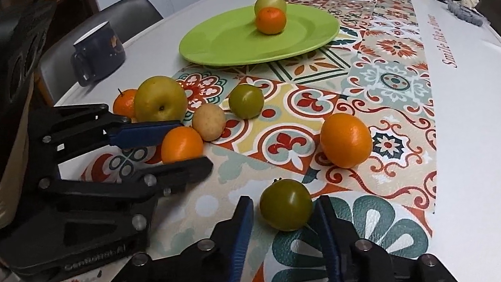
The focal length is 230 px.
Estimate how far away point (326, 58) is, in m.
0.247
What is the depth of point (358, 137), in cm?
13.2
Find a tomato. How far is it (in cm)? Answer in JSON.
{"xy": [286, 211], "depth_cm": 10.9}
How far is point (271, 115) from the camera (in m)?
0.190
